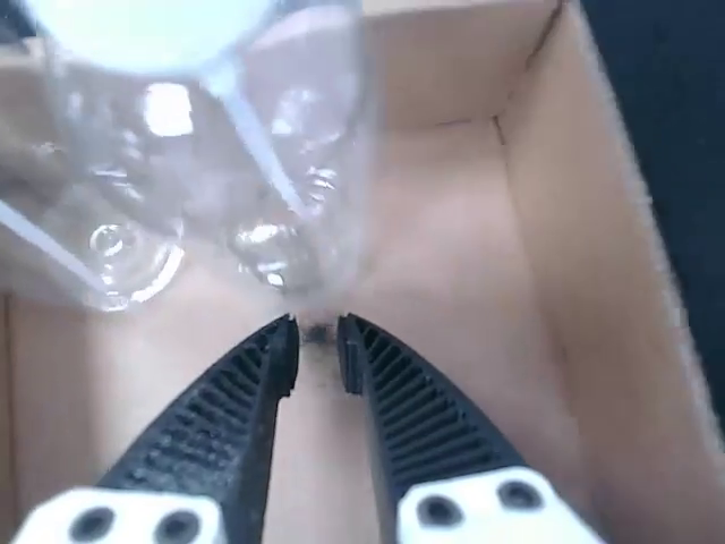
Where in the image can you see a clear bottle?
(289, 149)

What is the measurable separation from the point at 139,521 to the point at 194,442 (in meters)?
0.018

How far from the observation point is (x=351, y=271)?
0.496 feet

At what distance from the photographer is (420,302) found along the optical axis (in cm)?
14.9

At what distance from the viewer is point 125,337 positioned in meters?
0.148

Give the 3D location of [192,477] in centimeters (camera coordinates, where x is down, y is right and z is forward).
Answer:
(3.4, -2.6, 8.3)

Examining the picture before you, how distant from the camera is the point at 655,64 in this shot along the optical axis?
0.542 feet

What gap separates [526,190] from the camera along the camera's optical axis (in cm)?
14.8

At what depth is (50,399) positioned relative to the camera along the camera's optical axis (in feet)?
0.473

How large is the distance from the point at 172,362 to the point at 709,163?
6.66 inches

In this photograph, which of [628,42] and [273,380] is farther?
[628,42]

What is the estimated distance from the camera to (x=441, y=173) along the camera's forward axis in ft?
0.513

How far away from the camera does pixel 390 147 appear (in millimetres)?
158

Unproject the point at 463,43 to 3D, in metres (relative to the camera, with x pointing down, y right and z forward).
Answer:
(-0.055, 0.027, 0.129)

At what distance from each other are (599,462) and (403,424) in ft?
0.230

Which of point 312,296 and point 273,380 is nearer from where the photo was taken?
point 273,380

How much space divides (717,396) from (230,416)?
131mm

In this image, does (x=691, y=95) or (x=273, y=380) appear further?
(x=691, y=95)
